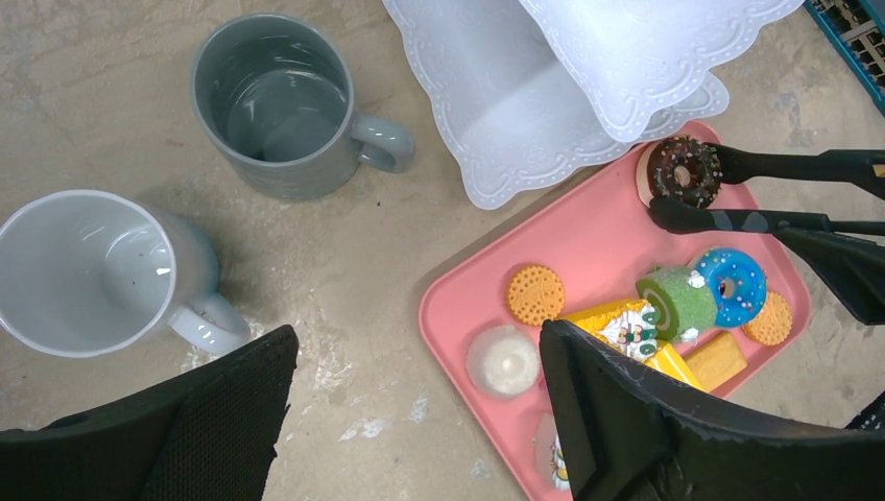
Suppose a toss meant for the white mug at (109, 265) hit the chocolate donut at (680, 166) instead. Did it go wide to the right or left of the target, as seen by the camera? right
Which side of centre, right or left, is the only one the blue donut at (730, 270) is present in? right
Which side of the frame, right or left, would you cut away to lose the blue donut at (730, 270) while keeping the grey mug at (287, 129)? right
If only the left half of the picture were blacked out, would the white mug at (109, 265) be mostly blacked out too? yes
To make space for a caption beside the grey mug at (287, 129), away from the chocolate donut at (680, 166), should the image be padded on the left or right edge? left
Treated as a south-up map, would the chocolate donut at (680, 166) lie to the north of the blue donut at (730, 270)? no
